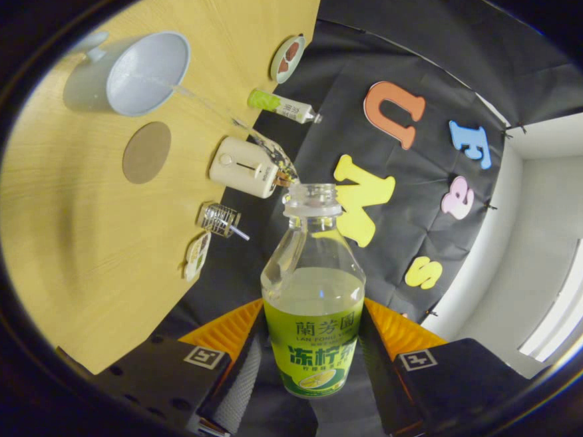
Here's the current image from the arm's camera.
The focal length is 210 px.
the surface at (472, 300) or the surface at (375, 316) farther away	The surface at (472, 300)
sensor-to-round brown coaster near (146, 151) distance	25.6 cm
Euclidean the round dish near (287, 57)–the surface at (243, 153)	38.5 cm
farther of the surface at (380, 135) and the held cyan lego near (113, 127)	Not in frame
